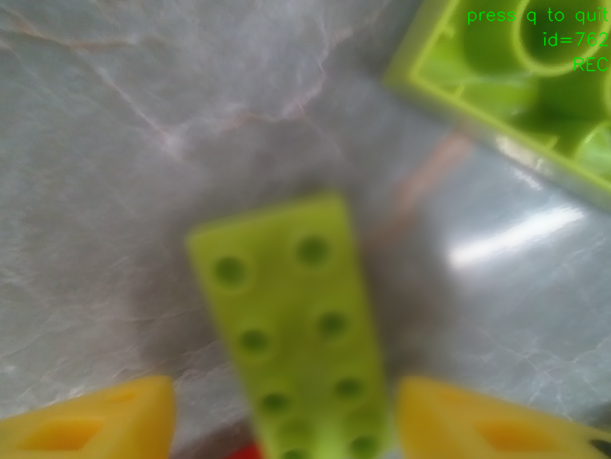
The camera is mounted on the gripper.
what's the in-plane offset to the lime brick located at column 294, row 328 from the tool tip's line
0.002 m right, 0.021 m up
